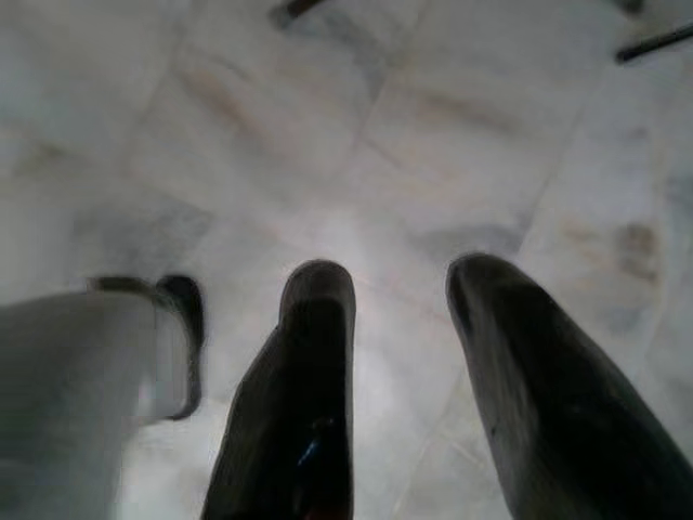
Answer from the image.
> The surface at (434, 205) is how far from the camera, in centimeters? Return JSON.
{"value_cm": 68.7}
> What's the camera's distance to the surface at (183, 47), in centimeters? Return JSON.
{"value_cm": 60.1}
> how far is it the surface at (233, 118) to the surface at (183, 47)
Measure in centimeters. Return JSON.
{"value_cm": 11.6}
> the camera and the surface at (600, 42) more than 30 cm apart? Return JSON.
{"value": true}
